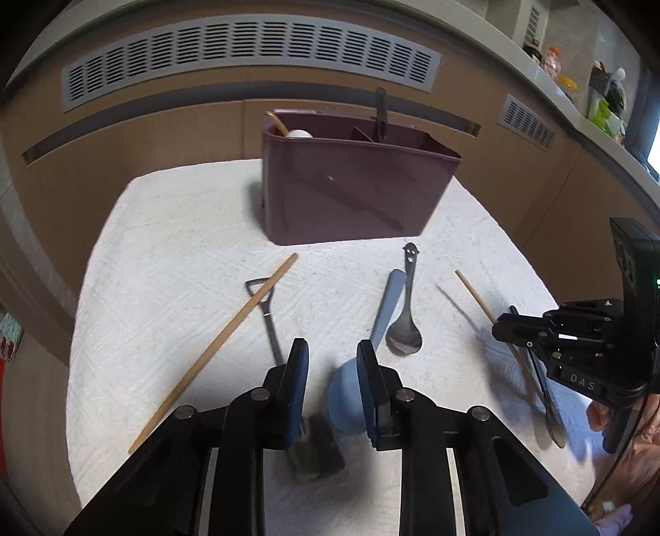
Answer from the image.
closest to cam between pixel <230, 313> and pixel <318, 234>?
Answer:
pixel <230, 313>
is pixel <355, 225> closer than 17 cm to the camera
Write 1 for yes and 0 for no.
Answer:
0
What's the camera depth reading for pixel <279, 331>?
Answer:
~17.6 cm
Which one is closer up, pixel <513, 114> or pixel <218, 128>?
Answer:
pixel <218, 128>
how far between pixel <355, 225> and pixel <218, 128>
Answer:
~25.4 cm
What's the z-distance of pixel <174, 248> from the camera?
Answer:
~20.4 cm
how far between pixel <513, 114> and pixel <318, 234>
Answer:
~53.7 cm
